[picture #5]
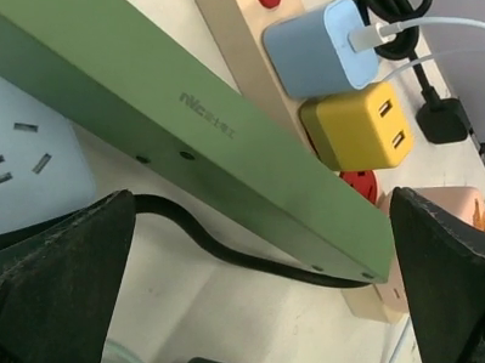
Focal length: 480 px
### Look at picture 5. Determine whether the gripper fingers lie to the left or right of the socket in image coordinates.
right

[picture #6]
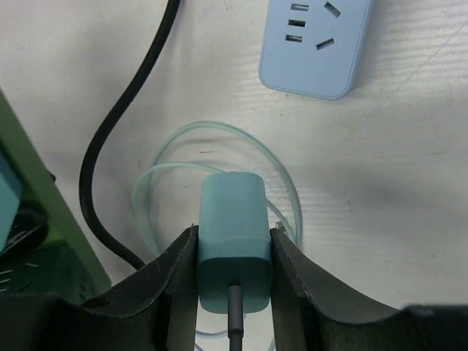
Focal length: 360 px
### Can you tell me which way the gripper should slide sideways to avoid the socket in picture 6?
left

